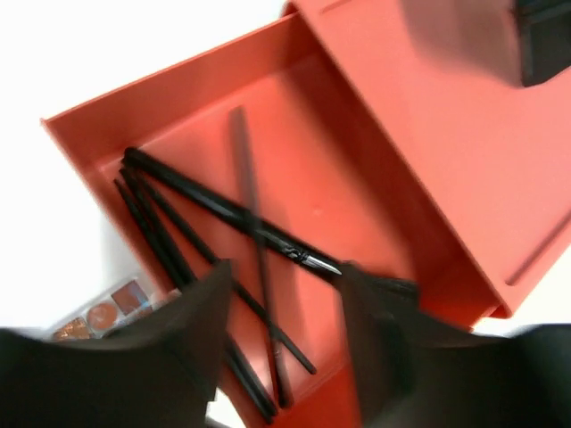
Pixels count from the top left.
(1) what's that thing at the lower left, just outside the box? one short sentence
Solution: It's a clear case with brownish squares and rounds in it, possibly a makeup palette.
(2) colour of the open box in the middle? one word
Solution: Red
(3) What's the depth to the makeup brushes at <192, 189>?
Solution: 199 mm or so.
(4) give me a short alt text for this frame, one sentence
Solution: Gripper fingers over an open red box holding several thin black sticks.
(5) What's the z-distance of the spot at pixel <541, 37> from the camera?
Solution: Around 157 mm.
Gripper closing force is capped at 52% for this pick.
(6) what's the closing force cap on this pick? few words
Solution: 52%
